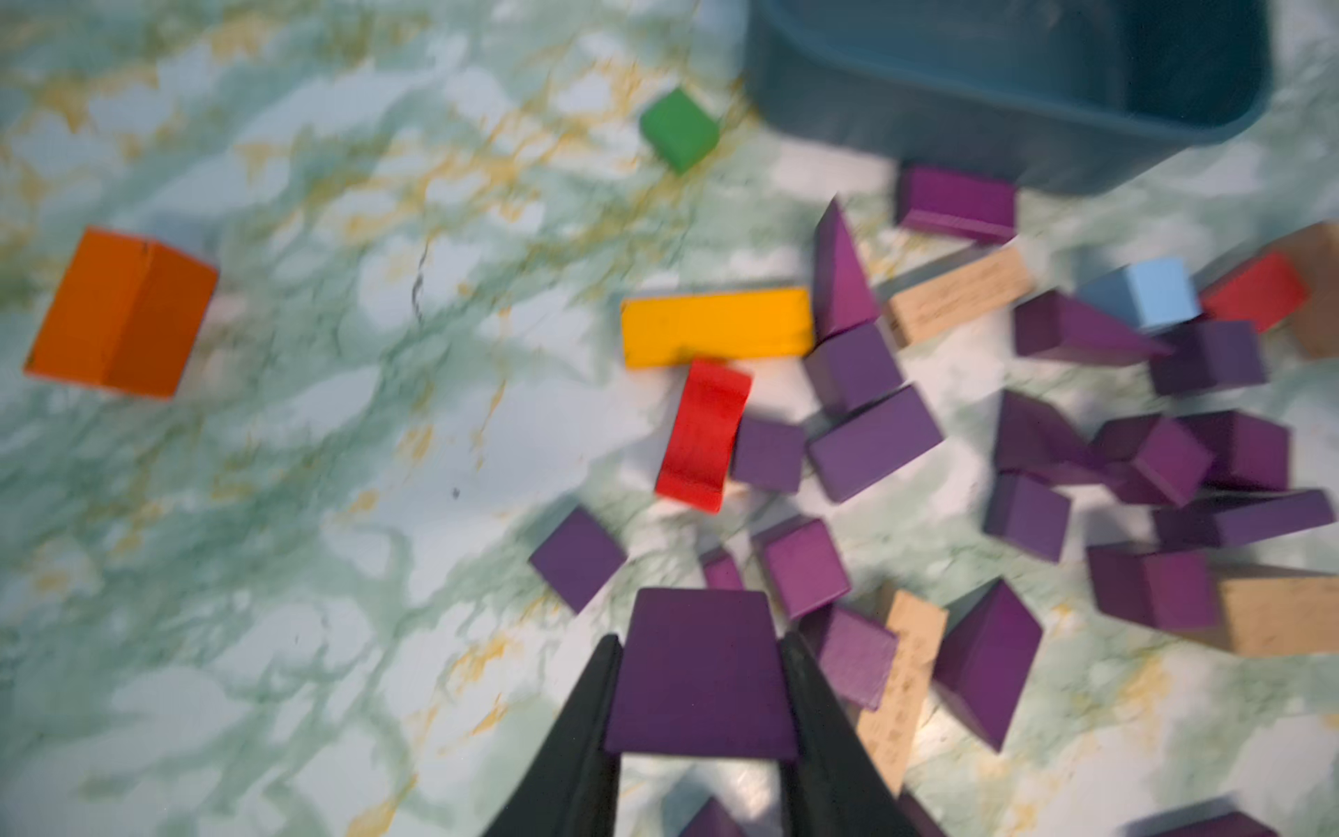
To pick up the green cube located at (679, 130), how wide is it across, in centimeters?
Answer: 3.6 centimeters
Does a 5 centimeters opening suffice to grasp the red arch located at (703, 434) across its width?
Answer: yes
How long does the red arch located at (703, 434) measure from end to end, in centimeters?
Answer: 5.8 centimeters
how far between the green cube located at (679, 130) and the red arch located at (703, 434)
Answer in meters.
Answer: 0.144 meters
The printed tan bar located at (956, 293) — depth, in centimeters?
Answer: 23.5 centimeters
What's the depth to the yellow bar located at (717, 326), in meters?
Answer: 0.221 meters
